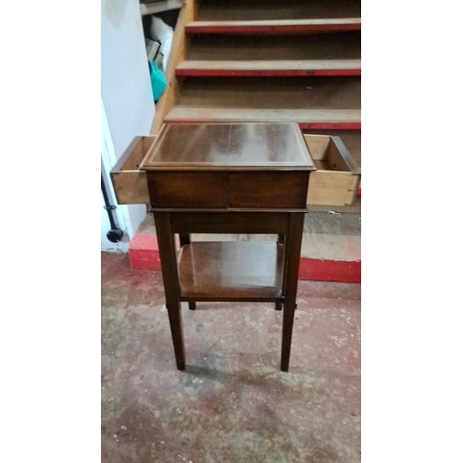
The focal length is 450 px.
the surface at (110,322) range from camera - 1.7 meters
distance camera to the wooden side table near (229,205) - 1.1 meters
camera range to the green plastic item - 2.1 meters
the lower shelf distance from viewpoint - 1.4 meters
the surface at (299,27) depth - 2.2 meters
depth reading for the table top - 1.2 meters
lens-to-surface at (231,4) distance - 2.5 meters
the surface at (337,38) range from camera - 2.3 meters
